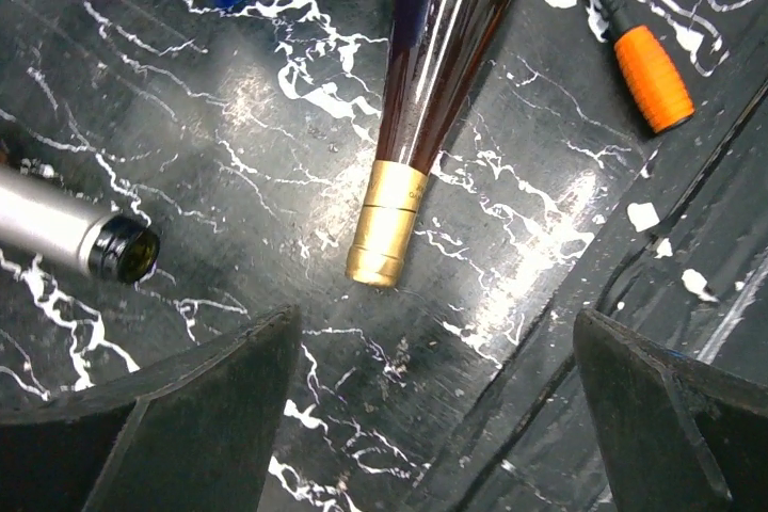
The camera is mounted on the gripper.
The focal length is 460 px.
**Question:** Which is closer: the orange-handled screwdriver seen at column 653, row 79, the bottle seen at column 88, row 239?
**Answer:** bottle

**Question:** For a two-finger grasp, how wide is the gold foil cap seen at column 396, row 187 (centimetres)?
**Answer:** 2.8

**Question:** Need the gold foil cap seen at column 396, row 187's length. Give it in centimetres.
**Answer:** 6.4

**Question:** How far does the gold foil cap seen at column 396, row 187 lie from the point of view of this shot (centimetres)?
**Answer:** 23.8

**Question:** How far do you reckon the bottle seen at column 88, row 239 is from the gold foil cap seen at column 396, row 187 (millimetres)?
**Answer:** 133

